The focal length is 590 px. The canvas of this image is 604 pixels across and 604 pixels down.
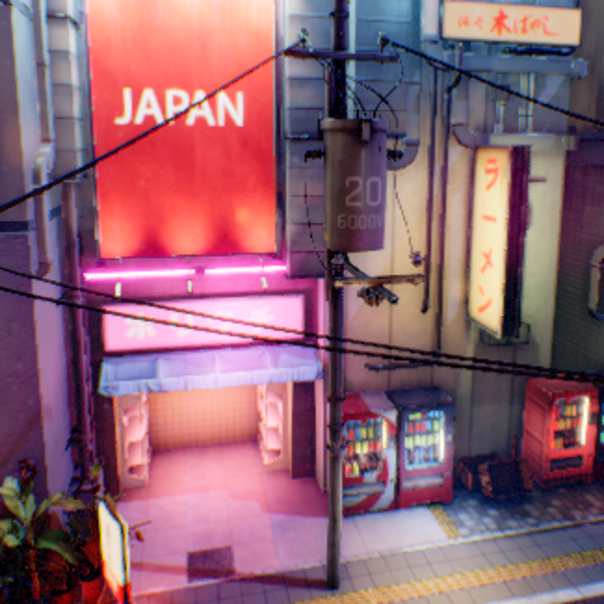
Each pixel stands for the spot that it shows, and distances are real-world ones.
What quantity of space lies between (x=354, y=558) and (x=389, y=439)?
2.09m

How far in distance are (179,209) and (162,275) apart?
1575 millimetres

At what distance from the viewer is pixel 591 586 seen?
31.8ft

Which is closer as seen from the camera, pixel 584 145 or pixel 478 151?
pixel 478 151

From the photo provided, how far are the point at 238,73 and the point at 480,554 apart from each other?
9192mm

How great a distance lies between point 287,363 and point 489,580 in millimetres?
5011

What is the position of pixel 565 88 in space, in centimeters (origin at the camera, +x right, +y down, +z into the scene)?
(528, -428, 1122)

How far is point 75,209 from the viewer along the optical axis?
9.85 m

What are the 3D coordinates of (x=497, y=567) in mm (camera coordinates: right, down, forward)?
(3273, 4361, 10161)

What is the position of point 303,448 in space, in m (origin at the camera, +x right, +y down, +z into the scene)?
(0.08, 3.01, 12.83)

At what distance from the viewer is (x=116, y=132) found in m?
9.74

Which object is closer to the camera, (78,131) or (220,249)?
(78,131)

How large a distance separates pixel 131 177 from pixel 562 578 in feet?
31.7

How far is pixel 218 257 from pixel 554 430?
25.8ft

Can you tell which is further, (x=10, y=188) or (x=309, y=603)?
(x=309, y=603)

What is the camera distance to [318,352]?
39.8 ft

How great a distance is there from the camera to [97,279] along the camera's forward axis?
36.3ft

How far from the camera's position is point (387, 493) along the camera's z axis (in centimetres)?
1162

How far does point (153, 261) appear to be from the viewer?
11158mm

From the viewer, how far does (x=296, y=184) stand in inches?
405

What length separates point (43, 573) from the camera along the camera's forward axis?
30.2ft

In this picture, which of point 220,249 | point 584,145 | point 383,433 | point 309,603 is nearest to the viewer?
point 309,603

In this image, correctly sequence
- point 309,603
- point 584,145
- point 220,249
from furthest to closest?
point 584,145 > point 220,249 > point 309,603
